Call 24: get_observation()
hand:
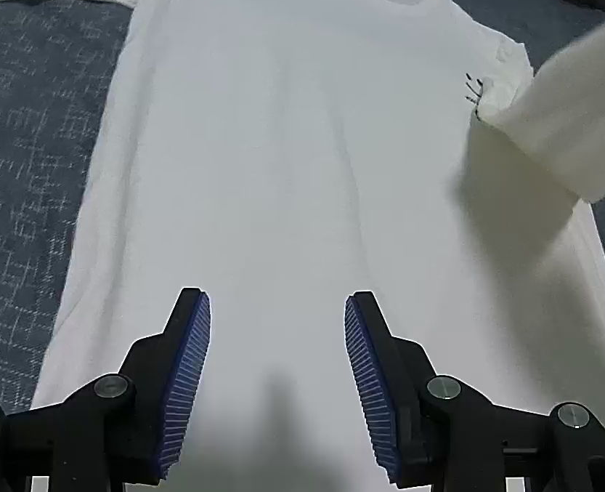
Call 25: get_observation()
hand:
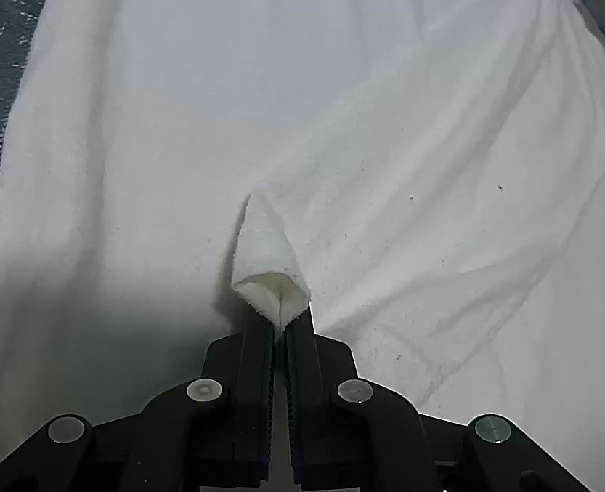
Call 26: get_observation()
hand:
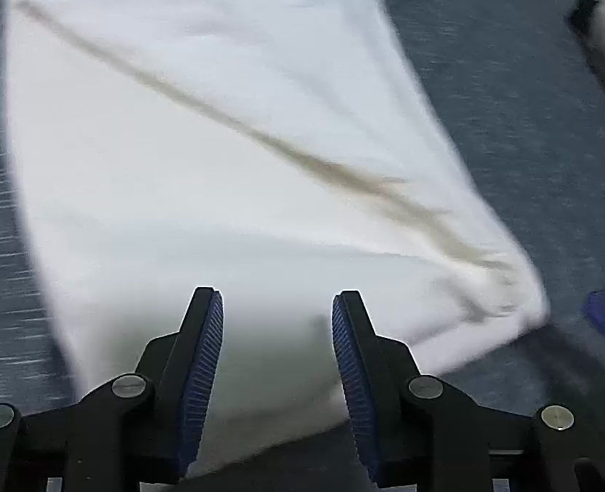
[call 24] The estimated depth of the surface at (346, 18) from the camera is 39 cm.
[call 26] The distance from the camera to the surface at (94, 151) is 17 cm.
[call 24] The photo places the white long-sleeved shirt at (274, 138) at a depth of 29 cm.
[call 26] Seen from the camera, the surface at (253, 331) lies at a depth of 17 cm.
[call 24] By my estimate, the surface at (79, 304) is 20 cm from the camera.
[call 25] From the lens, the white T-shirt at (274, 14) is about 16 cm away.
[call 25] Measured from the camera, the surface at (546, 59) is 26 cm away.
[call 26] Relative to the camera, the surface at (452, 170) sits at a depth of 25 cm.
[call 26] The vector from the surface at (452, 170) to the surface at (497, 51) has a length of 17 cm.
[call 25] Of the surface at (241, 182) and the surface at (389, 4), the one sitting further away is the surface at (389, 4).
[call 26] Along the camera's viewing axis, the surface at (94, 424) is 7 cm out.
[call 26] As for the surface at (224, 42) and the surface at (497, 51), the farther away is the surface at (497, 51).
